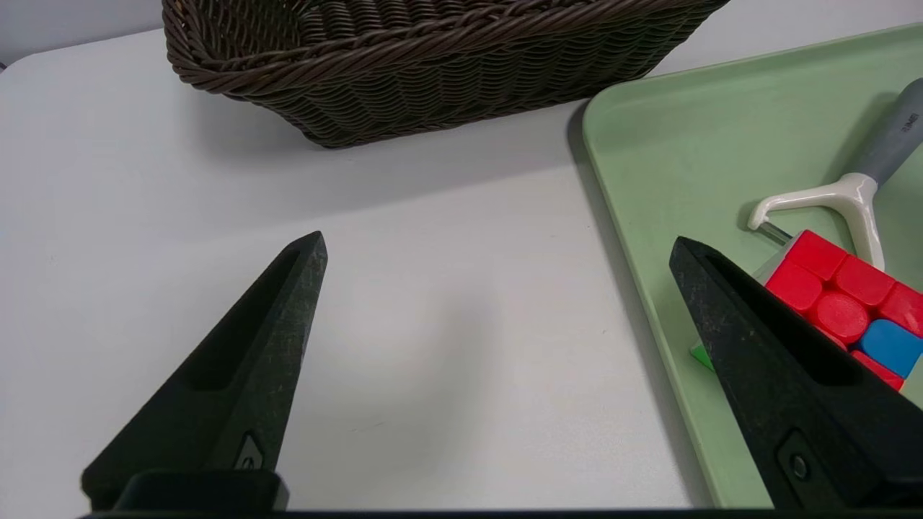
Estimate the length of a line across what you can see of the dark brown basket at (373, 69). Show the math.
Real size ≈ 26.2 cm
Edges: (177, 73), (645, 73)
Apparent size = 645 - 177 = 468 px
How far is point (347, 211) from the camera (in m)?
0.29
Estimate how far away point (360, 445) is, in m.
0.23
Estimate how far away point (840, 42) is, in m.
0.29
